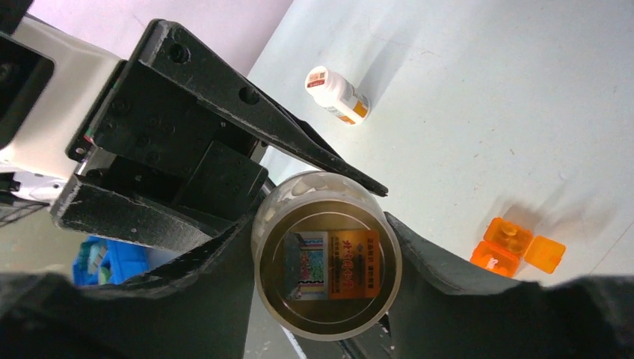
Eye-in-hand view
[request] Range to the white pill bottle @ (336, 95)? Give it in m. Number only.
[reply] 0.433
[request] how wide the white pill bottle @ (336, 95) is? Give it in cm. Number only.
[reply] 4.8
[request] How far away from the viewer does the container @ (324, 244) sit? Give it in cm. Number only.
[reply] 11.4
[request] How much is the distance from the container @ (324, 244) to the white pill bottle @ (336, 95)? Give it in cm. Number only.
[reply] 34.8
